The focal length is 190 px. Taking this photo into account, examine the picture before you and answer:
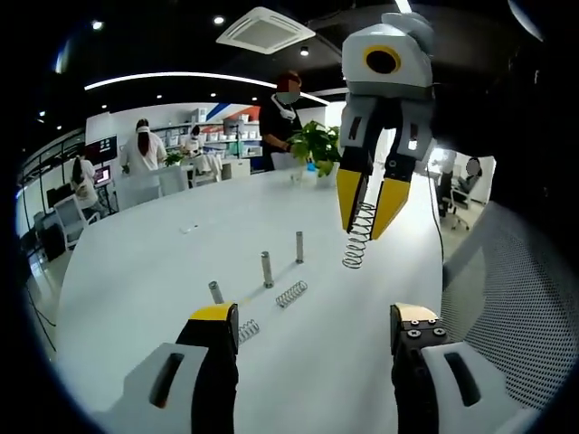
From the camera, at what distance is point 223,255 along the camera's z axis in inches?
13.65

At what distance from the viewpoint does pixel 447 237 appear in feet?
6.79

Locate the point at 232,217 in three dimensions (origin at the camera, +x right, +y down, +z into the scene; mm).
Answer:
(-221, -17, 541)

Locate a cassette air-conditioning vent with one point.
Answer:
(264, 30)

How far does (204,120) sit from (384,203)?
458.6 centimetres

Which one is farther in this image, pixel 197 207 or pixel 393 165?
pixel 197 207

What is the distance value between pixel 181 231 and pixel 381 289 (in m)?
0.50

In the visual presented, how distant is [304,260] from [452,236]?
2.70 metres

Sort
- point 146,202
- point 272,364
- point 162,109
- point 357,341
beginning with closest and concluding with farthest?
point 272,364 < point 357,341 < point 146,202 < point 162,109

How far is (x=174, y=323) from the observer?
180 mm

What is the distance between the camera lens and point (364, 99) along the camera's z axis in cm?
14.4

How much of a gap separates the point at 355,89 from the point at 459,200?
3.54 m

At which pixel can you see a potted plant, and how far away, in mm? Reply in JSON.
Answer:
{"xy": [317, 144], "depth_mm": 799}

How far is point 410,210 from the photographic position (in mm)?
629

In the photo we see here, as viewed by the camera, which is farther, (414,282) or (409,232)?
(409,232)

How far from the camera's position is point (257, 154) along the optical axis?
13.862ft

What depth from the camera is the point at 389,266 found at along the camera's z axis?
32.1 cm

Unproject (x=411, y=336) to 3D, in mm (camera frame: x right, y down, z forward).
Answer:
(47, 50, 64)

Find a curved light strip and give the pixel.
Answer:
(182, 74)

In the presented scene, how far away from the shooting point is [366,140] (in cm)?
14.1
